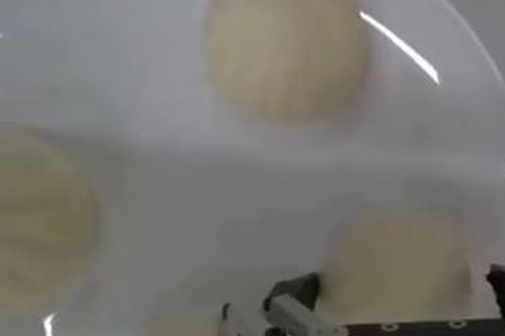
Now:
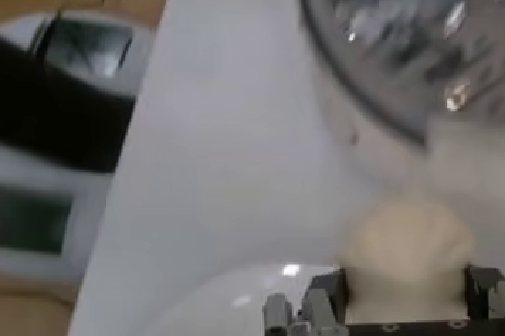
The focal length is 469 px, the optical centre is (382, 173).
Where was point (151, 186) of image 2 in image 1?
out of view
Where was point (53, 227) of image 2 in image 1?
out of view
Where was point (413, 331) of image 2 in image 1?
on the gripper
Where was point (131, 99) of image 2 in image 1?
out of view
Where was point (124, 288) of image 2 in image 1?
out of view
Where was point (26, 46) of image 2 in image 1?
out of view
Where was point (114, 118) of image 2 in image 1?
out of view
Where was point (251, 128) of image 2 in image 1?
out of view
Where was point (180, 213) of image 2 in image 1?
out of view
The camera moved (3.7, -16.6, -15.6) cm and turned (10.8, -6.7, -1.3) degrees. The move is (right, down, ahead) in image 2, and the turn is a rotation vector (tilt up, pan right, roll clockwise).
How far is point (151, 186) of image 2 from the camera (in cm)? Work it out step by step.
Same point in image 1: out of view, so can't triangulate
Depth ~ 43.7 cm
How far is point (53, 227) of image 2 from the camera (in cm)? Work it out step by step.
Same point in image 1: out of view, so can't triangulate
Depth ~ 87.5 cm
